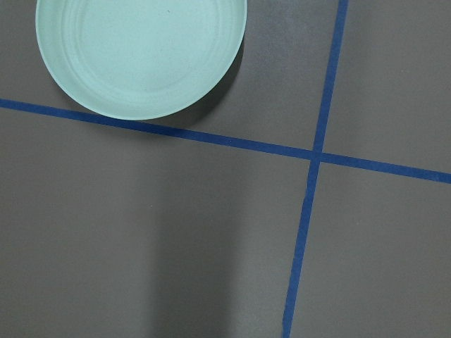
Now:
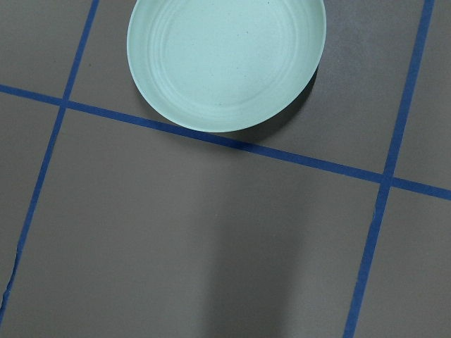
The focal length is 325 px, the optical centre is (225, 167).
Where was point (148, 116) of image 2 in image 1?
[69, 107]
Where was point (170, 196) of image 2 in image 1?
[101, 190]
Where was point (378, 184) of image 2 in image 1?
[309, 161]
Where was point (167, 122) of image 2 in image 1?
[88, 111]
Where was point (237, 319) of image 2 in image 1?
[181, 307]
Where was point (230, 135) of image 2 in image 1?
[159, 121]
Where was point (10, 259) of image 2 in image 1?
out of view
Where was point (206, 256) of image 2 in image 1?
[144, 248]
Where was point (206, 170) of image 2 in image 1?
[138, 160]
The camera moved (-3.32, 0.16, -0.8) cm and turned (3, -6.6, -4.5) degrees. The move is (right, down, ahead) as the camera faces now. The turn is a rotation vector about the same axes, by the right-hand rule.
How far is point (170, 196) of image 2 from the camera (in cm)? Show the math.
Same point in image 1: (101, 190)
Lens distortion: small
With the camera's turn undone = (101, 190) rotated by (-3, 6.6, 4.5) degrees = (140, 198)
Parallax in x = 140 - 170 = -30 px
Pixels from centre = 140 - 225 = -85 px
Depth = (focal length × move right - pixels from centre × move ahead) / parallax = (325 × (-3.32) - (-85) × (-0.8)) / (-30) = (-1079 - 68) / (-30) = -1147 / (-30) = 38.2 cm
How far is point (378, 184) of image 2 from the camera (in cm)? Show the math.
Same point in image 1: (309, 161)
Lens distortion: small
With the camera's turn undone = (309, 161) rotated by (-3, 6.6, 4.5) degrees = (350, 186)
Parallax in x = 350 - 378 = -28 px
Pixels from centre = 350 - 225 = 125 px
Depth = (focal length × move right - pixels from centre × move ahead) / parallax = (325 × (-3.32) - 125 × (-0.8)) / (-28) = (-1079 - (-100)) / (-28) = -979 / (-28) = 35.0 cm
